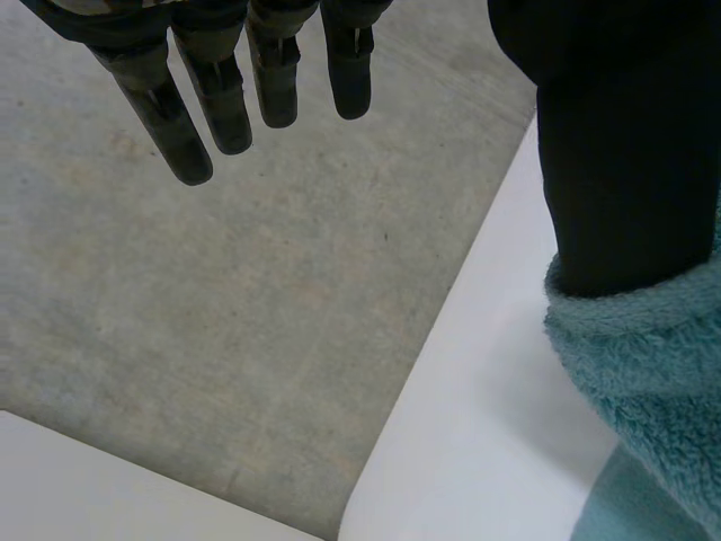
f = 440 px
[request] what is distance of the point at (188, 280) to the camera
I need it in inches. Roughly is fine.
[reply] Looks like 20 inches.
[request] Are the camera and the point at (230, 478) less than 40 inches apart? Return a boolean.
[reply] True
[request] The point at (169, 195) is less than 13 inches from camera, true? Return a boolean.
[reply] False
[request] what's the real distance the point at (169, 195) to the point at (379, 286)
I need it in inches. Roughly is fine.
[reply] 10 inches or so.
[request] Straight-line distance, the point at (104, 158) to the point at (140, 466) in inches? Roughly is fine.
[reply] I get 14 inches.
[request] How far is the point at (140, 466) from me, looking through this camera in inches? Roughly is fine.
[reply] That's 20 inches.
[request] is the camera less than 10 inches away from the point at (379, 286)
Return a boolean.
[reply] False
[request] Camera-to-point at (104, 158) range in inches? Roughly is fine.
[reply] Its depth is about 19 inches.
